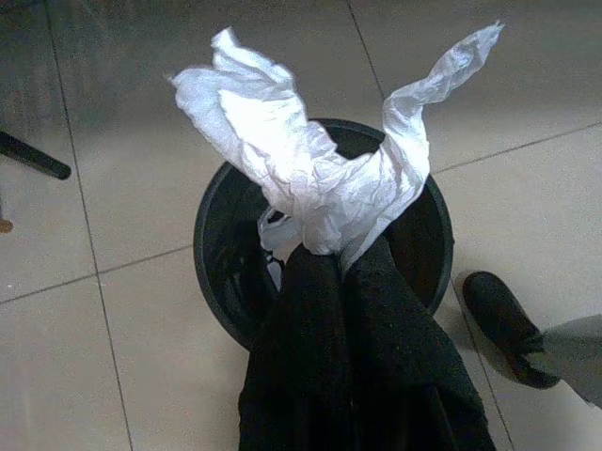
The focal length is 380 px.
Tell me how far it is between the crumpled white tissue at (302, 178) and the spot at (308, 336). Around 4.2 centimetres
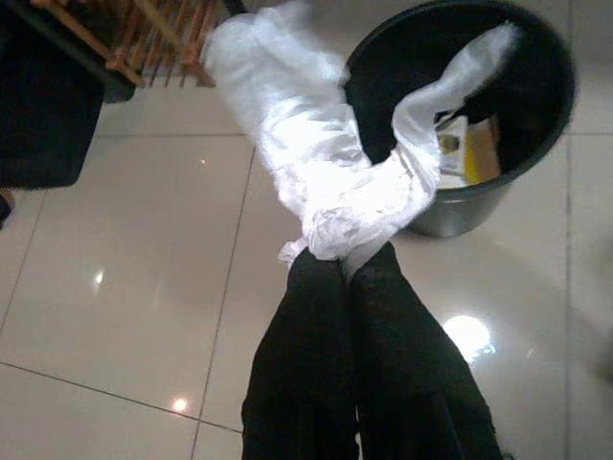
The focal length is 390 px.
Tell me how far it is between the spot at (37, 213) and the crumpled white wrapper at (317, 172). Around 106.5 centimetres
